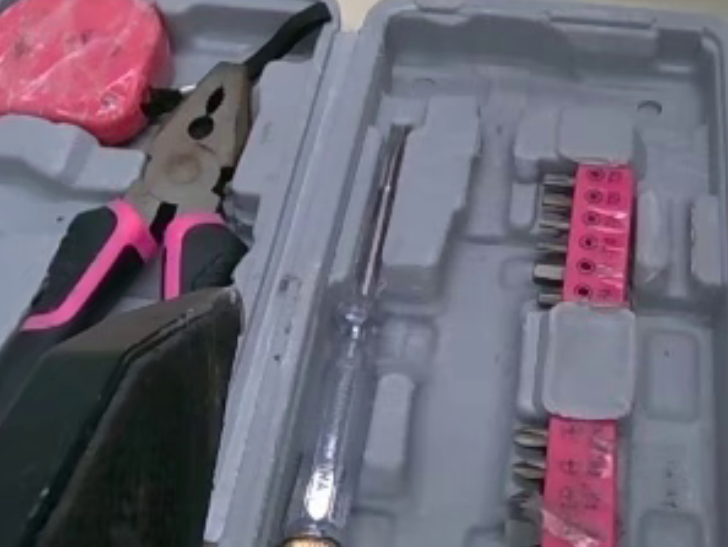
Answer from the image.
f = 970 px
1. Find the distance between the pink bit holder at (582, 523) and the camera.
21.2 cm.
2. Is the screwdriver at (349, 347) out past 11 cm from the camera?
Yes.
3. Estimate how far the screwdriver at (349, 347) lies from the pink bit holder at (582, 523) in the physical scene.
7.3 cm.
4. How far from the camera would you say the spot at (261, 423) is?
23.1 cm.
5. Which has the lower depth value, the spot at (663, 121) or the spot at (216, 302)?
The spot at (216, 302).
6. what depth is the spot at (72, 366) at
7.7 cm.
